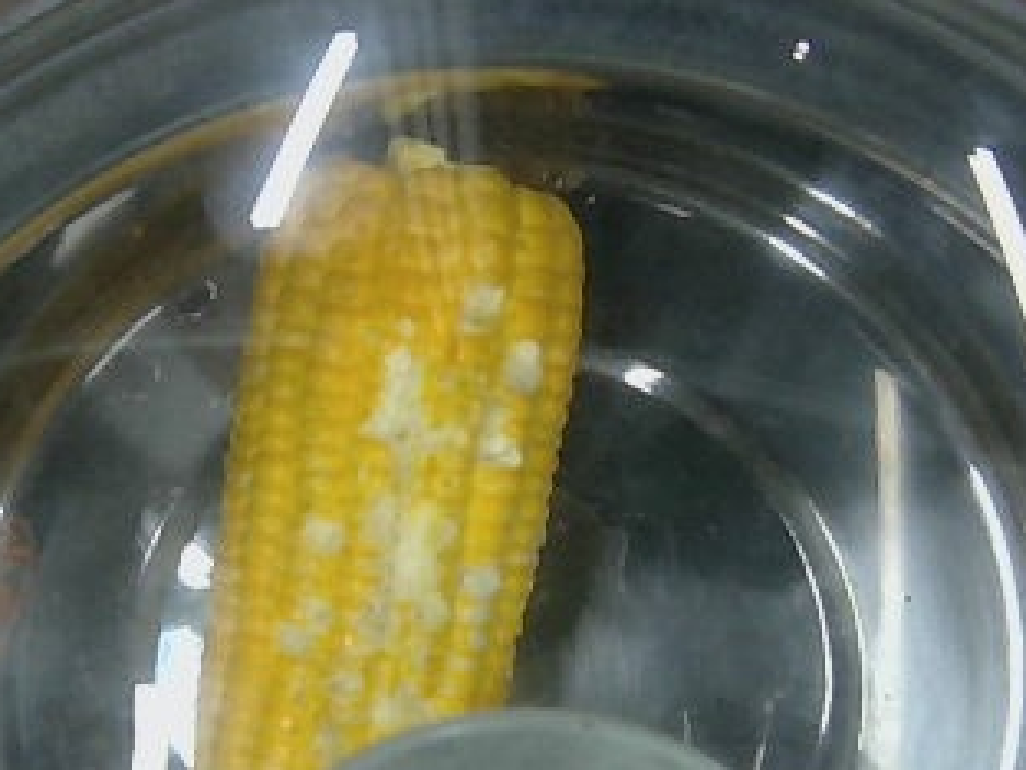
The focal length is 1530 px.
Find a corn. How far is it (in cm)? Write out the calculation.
Position in the image: (415, 330)
Opposite edges: (218, 560), (521, 619)
Apparent span = sqrt((521 - 218)^2 + (619 - 560)^2) = 309 px
Real span ≈ 4.7 cm
Depth = focal length * real span / apparent span = 1530 * 4.7 / 309 = 23.3 cm
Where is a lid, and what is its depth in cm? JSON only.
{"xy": [998, 505], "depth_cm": 24.9}
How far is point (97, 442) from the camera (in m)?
0.238
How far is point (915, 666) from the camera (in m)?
0.269
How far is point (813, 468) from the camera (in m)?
0.269
